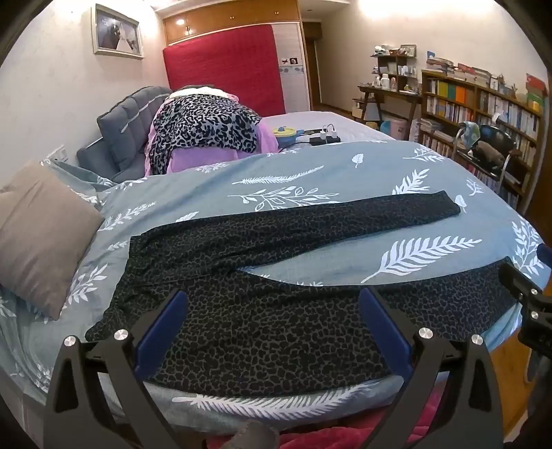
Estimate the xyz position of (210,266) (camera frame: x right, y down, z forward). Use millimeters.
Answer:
(-112, 69, 367)

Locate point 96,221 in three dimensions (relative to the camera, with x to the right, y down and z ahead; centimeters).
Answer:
(-62.4, -2.4, 55.6)

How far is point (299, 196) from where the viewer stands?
57.0 cm

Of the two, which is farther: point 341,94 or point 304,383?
point 341,94

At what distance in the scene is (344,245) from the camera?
0.377m

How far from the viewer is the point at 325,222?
1.399 feet

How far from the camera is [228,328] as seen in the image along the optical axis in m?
0.273

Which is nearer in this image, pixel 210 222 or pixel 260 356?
pixel 260 356

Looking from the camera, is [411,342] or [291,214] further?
[291,214]

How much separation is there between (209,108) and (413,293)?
4.215 feet

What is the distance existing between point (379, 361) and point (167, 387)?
0.278 metres

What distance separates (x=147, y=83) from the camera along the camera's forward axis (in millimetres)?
1814

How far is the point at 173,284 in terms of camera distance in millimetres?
342

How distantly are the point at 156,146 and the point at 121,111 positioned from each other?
41.2 cm

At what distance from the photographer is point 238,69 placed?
2.618m

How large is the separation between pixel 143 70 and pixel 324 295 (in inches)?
115.99

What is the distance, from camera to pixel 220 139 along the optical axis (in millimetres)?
1007

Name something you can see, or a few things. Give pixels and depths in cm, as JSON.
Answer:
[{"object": "red panel", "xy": [224, 69], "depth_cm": 258.3}, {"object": "bed", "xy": [310, 180], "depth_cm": 63.6}]
